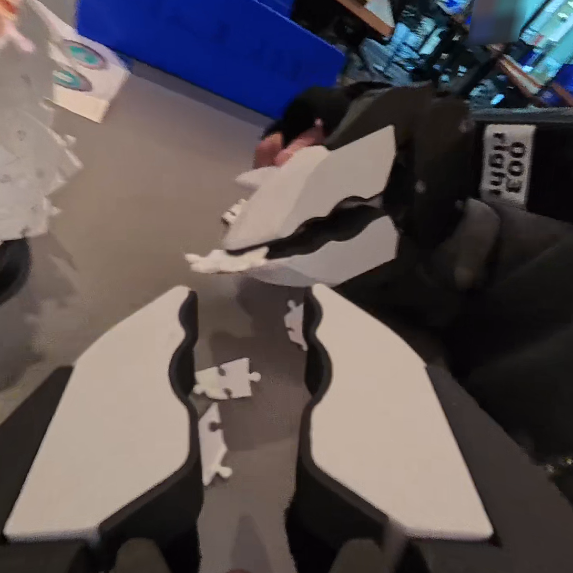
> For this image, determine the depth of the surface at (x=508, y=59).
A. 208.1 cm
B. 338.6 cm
B
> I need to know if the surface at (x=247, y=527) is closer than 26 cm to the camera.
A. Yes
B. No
A
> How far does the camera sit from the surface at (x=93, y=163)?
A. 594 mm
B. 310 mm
B
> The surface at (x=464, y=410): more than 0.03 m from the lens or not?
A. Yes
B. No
A
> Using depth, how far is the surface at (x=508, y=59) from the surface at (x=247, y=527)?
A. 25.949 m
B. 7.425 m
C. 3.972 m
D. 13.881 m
C
